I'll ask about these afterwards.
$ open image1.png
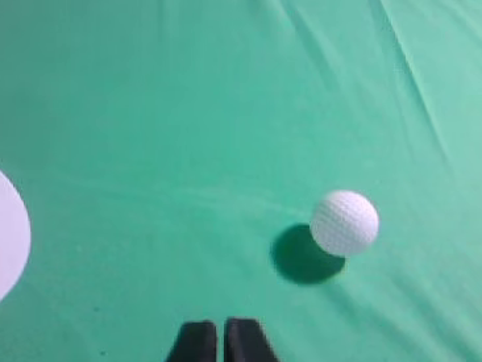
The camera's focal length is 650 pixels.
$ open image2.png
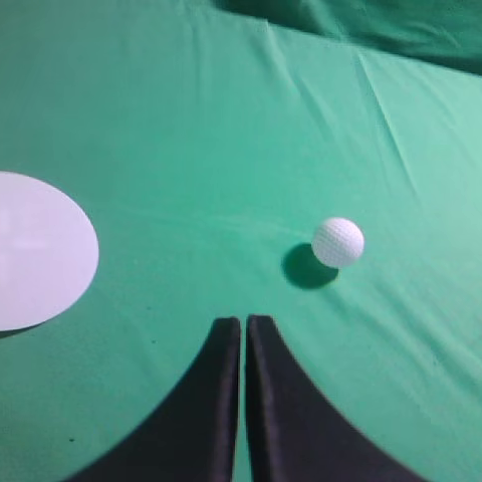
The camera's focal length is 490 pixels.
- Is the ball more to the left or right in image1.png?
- Right
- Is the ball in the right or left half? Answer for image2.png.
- Right
